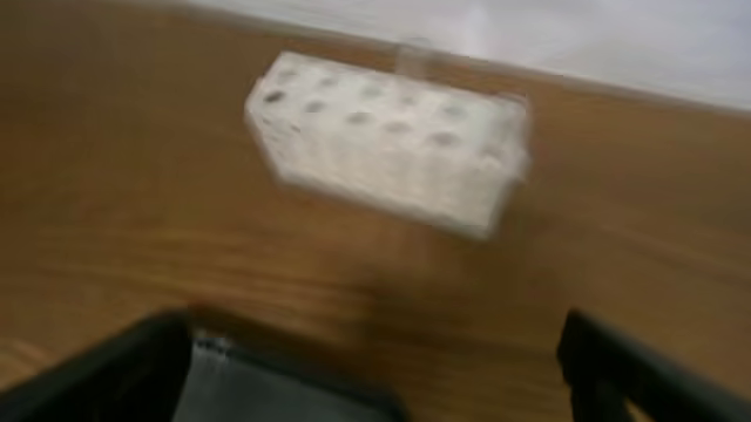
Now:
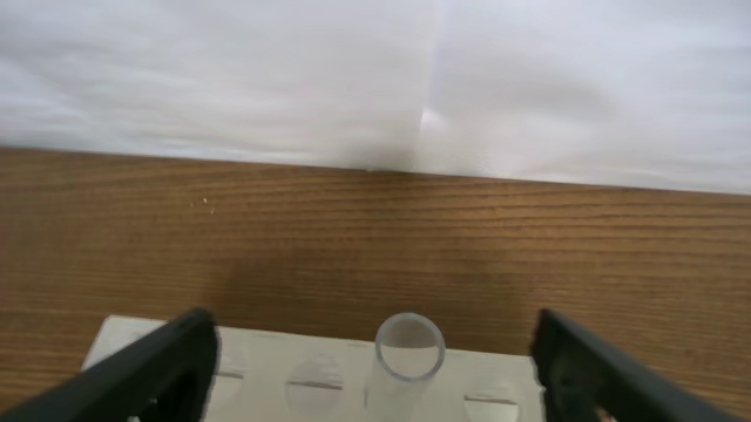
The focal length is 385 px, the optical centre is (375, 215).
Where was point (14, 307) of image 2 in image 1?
[203, 95]
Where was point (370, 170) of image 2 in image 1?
[431, 52]
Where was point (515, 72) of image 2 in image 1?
out of view
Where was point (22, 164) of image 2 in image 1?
[208, 20]
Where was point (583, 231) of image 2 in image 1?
[575, 112]
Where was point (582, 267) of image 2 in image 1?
[565, 132]
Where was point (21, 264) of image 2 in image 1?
[207, 74]
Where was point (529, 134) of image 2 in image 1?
[547, 30]
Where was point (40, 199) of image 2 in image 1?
[217, 42]
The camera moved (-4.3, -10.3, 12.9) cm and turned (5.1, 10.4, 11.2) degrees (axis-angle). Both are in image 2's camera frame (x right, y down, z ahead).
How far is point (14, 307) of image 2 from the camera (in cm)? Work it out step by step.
In image 1: (203, 95)
Lens distortion: small
Without the rotation = (203, 95) rotated by (-5.1, -10.4, -11.2) degrees = (96, 166)
Disparity in y = 166 - 307 = -141 px
Pixels from centre = 166 - 215 = -49 px
Depth = (focal length * move down - pixels from centre * move ahead) / disparity = (385 * (-10.3) - (-49) * 12.9) / (-141) = (-3965.5 - (-632.1)) / (-141) = -3333.4 / (-141) = 23.6 cm
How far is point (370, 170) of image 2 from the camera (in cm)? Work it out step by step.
In image 1: (431, 52)
Lens distortion: small
Without the rotation = (431, 52) rotated by (-5.1, -10.4, -11.2) degrees = (332, 91)
Disparity in y = 91 - 170 = -79 px
Pixels from centre = 91 - 215 = -124 px
Depth = (focal length * move down - pixels from centre * move ahead) / disparity = (385 * (-10.3) - (-124) * 12.9) / (-79) = (-3965.5 - (-1599.6)) / (-79) = -2365.9 / (-79) = 29.9 cm
